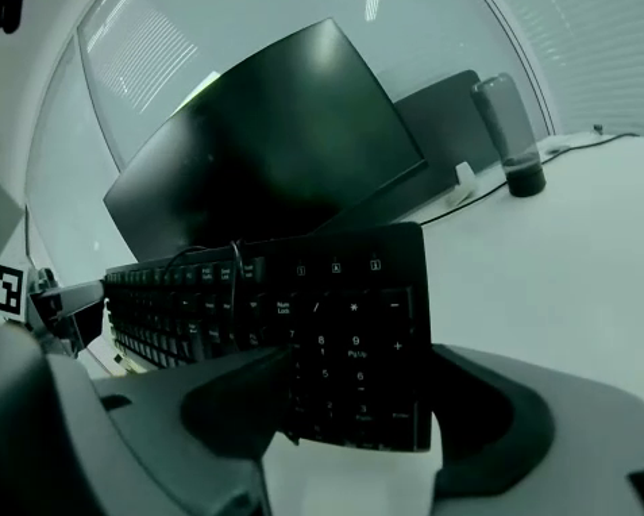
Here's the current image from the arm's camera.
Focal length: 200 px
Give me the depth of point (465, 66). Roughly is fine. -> 31 centimeters
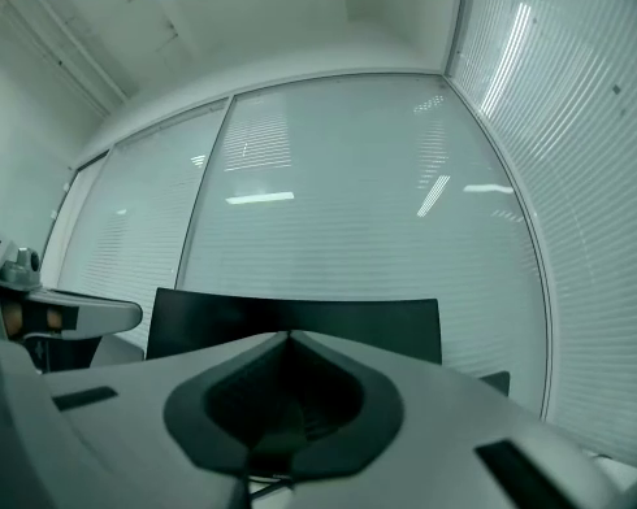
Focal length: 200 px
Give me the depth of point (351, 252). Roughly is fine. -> 57 centimeters
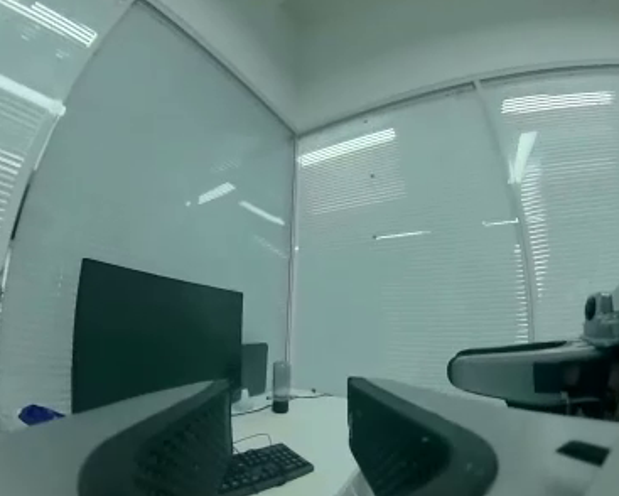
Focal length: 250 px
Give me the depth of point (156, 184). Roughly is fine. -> 80 centimeters
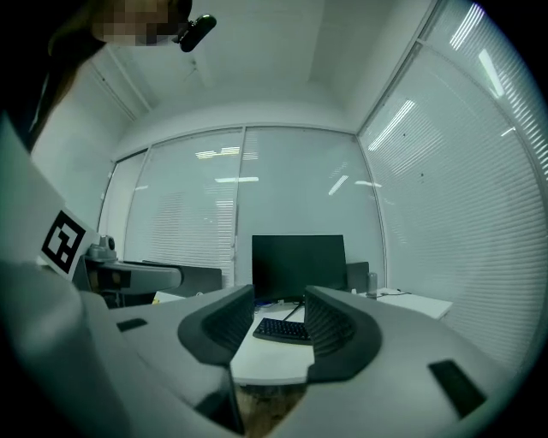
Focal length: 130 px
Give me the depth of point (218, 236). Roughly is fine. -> 93 centimeters
